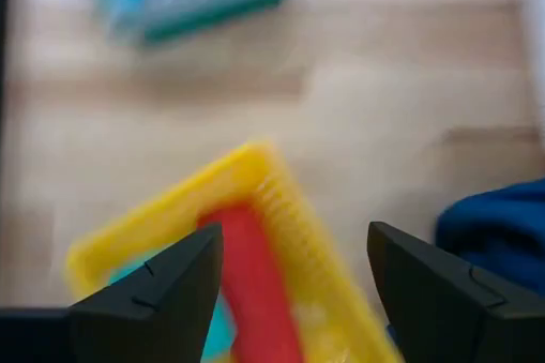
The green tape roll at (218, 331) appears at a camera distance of 6.7 inches.
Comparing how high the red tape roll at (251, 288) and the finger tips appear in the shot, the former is lower.
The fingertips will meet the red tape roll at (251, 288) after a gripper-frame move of 0.7 inches left, 2.5 inches down and 2.1 inches forward.
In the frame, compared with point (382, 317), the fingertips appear higher.
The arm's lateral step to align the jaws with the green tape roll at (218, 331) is 1.3 inches left.
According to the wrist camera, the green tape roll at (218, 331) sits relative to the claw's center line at 3.0 inches down.
